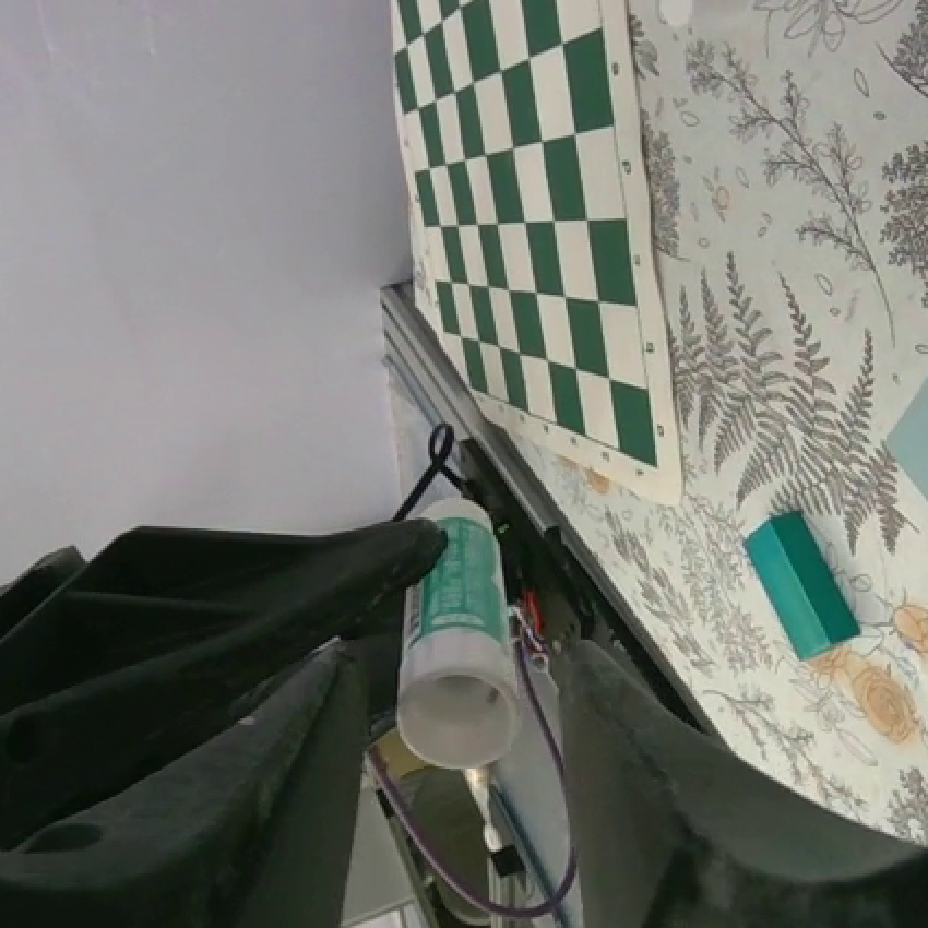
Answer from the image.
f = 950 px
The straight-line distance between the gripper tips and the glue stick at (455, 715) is 10 mm.
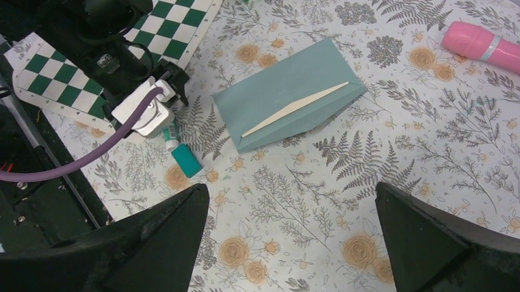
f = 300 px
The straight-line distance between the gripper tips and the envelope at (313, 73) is 367 mm.
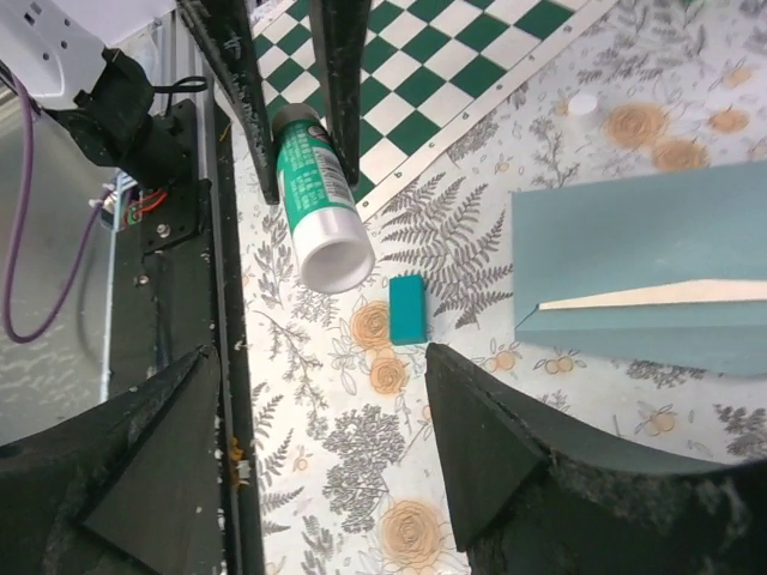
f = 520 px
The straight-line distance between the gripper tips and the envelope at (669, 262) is 285 mm.
